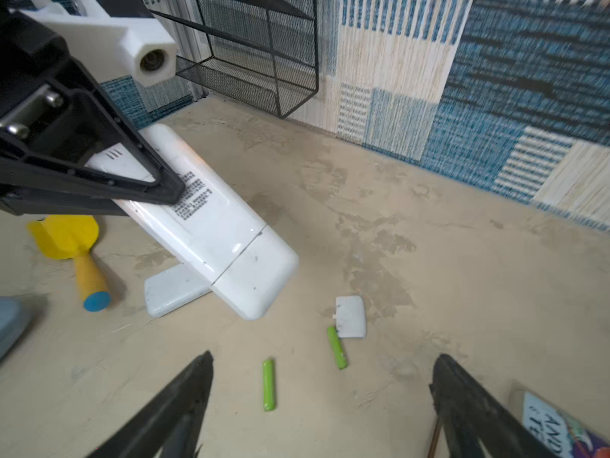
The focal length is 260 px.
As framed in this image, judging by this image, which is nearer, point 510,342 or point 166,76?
point 166,76

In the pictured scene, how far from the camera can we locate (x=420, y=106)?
18.38 inches

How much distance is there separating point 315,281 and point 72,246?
1.142 feet

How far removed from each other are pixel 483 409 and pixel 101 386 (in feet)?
1.153

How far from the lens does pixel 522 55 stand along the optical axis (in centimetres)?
34.8

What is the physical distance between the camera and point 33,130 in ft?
0.430

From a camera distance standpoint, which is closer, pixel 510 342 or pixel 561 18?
pixel 510 342

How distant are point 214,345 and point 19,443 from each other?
0.574 feet

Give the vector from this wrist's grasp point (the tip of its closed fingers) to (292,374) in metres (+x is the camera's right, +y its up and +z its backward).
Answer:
(-0.018, -0.096, -0.184)

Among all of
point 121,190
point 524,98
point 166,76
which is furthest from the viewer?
point 524,98

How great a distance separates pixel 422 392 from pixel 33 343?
1.416 ft

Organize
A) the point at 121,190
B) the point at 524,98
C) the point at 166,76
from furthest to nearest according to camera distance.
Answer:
the point at 524,98 → the point at 166,76 → the point at 121,190

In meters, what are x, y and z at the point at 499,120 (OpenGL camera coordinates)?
(0.327, 0.171, -0.407)

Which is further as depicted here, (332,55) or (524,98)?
(332,55)

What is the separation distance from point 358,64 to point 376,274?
382 millimetres

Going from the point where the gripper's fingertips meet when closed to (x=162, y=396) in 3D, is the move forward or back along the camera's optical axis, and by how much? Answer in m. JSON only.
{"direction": "back", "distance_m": 0.017}

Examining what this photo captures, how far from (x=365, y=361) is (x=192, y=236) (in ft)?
0.738

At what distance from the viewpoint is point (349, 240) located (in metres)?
0.389

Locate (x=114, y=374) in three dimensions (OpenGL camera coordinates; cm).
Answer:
(-19.9, -14.3, -28.9)

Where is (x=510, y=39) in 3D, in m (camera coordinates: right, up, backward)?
(0.297, 0.255, -0.347)

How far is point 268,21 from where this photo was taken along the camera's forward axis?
1.761 ft

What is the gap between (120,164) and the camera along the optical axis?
155 mm

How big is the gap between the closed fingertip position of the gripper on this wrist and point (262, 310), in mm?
80

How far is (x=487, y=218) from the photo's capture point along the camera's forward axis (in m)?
0.406

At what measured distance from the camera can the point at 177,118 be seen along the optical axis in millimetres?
643

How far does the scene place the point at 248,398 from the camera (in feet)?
0.879

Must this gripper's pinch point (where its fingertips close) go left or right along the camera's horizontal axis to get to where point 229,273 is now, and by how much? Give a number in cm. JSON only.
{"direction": "left", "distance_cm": 5.2}
